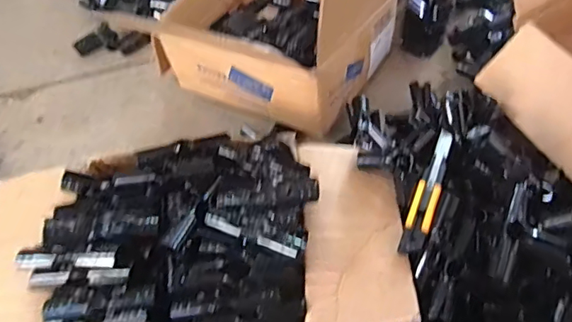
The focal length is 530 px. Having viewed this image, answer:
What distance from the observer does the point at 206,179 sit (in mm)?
729

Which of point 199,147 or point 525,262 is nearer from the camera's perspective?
point 525,262

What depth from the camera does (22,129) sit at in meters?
1.034

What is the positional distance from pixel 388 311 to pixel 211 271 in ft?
0.712

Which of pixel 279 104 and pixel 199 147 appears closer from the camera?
pixel 199 147

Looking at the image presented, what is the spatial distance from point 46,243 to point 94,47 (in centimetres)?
54.0

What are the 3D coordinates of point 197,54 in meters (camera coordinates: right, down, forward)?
(-0.143, -0.180, 0.894)

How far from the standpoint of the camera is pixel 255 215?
2.207ft

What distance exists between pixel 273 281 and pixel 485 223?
29.1 cm

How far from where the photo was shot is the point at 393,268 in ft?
2.187

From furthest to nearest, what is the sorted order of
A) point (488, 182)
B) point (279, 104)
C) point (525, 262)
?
1. point (279, 104)
2. point (488, 182)
3. point (525, 262)

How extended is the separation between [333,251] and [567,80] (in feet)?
1.425

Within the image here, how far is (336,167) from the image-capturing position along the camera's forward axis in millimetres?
751

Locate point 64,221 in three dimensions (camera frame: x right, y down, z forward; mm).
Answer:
(-268, 72, 692)

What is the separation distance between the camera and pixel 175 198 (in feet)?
2.366

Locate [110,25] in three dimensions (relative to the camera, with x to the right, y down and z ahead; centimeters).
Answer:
(-34.9, -27.7, 109.7)

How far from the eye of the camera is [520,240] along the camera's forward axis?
0.615m

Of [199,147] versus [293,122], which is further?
[293,122]

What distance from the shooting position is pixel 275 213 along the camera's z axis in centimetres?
67.2

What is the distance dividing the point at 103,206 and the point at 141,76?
41.4 cm

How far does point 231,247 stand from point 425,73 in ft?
1.759

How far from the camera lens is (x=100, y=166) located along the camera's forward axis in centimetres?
80.4

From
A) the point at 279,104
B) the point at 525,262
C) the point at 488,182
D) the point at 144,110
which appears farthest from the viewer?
the point at 144,110
